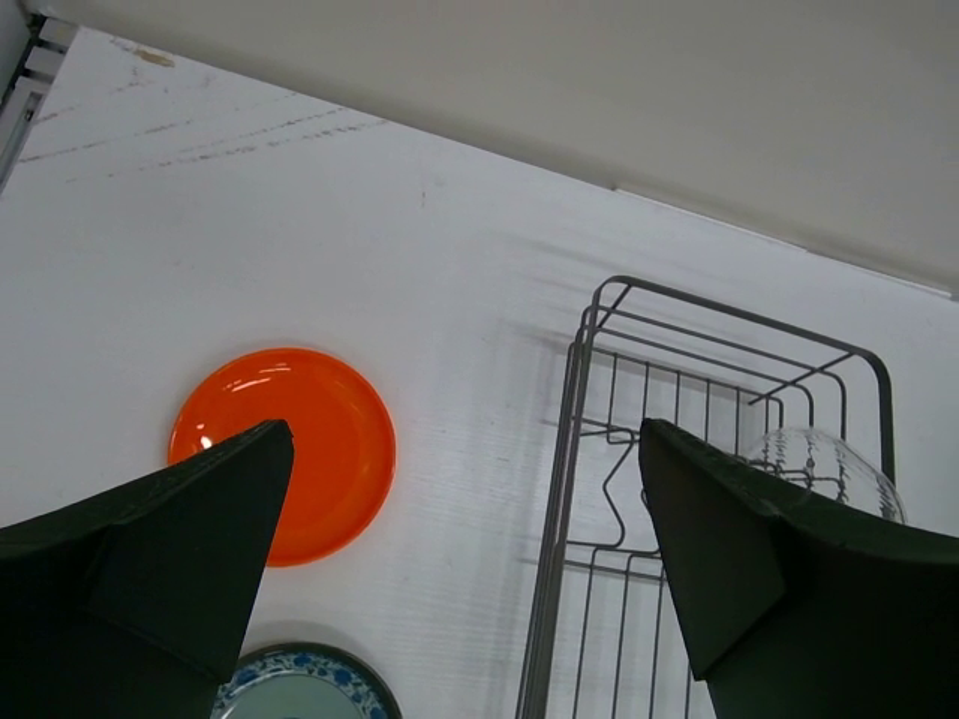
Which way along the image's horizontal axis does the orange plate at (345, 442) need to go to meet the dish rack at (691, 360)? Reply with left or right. right
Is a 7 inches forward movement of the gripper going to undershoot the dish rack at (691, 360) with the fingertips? Yes
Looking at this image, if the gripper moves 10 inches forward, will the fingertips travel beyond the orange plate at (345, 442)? Yes
